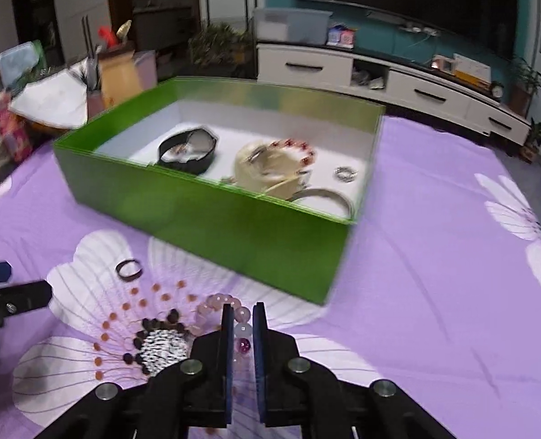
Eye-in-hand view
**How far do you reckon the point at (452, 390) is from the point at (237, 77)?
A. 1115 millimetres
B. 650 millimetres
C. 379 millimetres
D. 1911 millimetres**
D. 1911 millimetres

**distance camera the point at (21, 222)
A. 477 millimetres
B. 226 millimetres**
B. 226 millimetres

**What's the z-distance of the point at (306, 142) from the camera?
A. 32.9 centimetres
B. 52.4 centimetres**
A. 32.9 centimetres

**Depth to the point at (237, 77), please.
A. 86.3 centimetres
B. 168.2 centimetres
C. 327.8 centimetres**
B. 168.2 centimetres

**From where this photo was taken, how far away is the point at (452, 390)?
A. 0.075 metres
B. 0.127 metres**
B. 0.127 metres

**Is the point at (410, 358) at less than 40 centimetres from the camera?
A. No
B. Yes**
B. Yes

